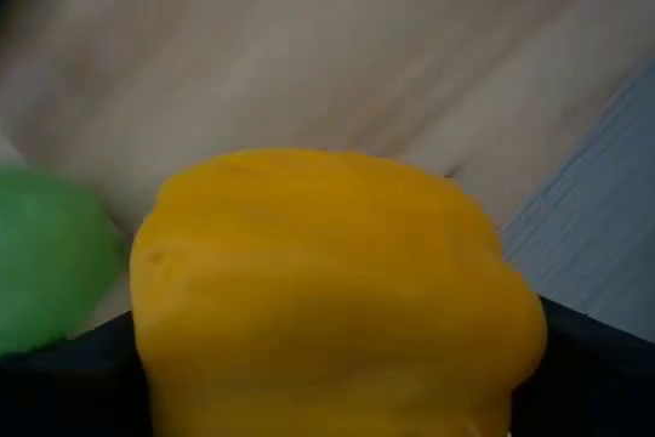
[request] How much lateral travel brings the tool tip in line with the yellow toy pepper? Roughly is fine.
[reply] Left 6 mm
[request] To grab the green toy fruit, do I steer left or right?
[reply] Left
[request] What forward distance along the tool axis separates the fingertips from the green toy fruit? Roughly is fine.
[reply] Approx. 41 mm
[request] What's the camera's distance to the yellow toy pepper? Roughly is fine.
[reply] Approx. 63 mm
